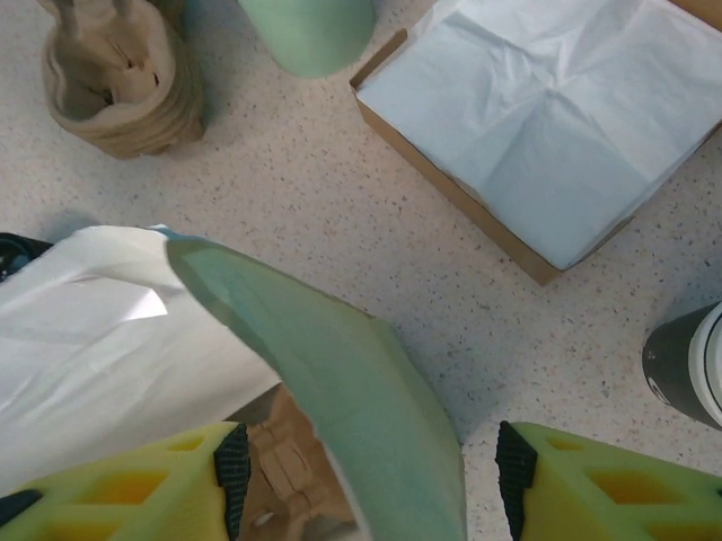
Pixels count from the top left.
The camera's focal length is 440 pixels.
How far into the scene is the surface at <566, 300>, counting from the camera?
A) 326 millimetres
B) 152 millimetres
=> A
What's the range from the camera to the surface at <510, 63>?
A) 821 millimetres
B) 318 millimetres
C) 511 millimetres
=> B
How far away does the surface at <46, 157> sit from the point where this was shot?
A) 449 millimetres
B) 857 millimetres
C) 3122 millimetres
D) 1636 millimetres
=> A
Where along the depth axis is the surface at <490, 418>, counting from the camera?
A) 1119 millimetres
B) 600 millimetres
C) 322 millimetres
D) 173 millimetres
=> C
Report the depth value at the surface at <179, 514>.
A) 62 millimetres
B) 29 millimetres
=> A
How far away does the surface at <177, 273> sit from the point where this was shot?
A) 95 millimetres
B) 50 millimetres
C) 181 millimetres
=> A
How much distance separates the camera from the surface at <496, 117>?
A) 312 millimetres
B) 200 millimetres
=> A
